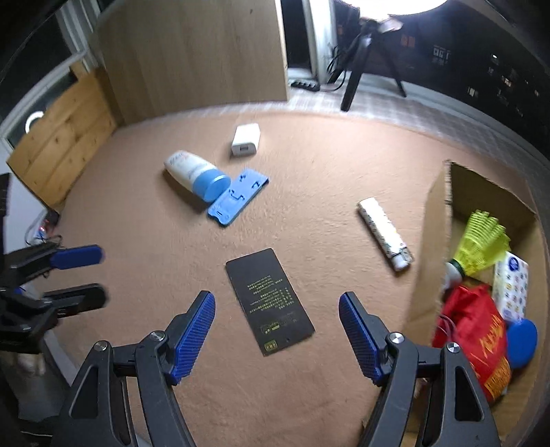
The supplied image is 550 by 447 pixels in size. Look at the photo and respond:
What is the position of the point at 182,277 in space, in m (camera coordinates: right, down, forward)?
(-0.100, 0.043, 0.209)

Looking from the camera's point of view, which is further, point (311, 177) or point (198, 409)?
point (311, 177)

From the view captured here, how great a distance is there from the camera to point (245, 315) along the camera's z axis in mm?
180

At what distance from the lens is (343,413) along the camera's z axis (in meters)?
0.123

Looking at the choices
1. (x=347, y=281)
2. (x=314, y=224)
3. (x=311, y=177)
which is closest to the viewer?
(x=347, y=281)

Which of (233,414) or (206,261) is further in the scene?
(206,261)

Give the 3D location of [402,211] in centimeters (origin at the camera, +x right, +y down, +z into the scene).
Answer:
(13.8, -2.8, 20.2)

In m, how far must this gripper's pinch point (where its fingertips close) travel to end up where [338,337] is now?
0.074

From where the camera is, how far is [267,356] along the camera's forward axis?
159 millimetres

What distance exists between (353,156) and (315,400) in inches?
10.93

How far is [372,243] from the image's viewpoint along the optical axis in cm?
19.2

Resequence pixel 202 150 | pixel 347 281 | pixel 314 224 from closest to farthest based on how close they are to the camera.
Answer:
pixel 347 281, pixel 314 224, pixel 202 150

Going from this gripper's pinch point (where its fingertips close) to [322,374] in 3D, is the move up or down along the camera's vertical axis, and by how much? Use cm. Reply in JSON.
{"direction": "down", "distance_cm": 7.5}

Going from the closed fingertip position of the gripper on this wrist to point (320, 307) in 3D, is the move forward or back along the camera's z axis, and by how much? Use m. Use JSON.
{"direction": "forward", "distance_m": 0.044}

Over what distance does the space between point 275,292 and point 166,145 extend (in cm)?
36.8

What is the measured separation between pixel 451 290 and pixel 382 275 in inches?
2.89

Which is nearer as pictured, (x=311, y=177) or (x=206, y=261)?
(x=206, y=261)

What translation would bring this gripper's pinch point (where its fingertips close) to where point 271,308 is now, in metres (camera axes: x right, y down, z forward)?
(-0.006, 0.026, 0.050)

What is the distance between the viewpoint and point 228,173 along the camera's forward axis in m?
0.274

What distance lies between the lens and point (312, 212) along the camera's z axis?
22.1 cm

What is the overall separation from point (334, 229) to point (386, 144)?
0.172 metres

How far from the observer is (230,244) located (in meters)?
0.218

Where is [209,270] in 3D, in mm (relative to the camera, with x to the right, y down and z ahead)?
(-68, 34, 208)

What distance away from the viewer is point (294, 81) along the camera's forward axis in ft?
1.297

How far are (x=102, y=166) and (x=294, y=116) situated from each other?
519 millimetres

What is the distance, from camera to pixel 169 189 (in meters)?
0.284

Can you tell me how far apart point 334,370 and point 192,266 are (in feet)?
0.566
